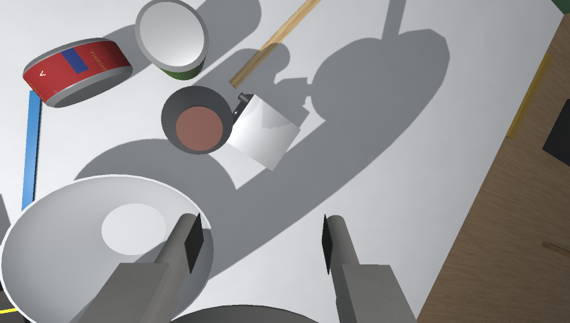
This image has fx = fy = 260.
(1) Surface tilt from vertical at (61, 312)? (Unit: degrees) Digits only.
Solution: 32
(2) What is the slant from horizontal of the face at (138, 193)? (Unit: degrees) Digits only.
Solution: 46
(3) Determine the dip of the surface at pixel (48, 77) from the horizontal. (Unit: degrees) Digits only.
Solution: 20
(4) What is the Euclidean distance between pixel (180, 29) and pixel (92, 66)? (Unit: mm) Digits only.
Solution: 97
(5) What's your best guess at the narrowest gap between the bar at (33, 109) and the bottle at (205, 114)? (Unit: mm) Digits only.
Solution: 132
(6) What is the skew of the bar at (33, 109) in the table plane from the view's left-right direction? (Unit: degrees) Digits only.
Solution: 76
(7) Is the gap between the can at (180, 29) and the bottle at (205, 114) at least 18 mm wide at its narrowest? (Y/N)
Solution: N
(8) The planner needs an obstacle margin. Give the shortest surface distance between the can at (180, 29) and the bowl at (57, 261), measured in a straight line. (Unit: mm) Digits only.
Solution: 108
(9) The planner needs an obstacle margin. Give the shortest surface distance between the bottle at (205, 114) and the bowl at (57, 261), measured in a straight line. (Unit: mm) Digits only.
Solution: 50
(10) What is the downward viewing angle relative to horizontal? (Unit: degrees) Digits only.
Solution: 66
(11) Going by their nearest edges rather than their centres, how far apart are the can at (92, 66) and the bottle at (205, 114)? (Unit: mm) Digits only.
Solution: 47
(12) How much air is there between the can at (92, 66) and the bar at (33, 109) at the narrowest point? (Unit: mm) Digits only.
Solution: 26
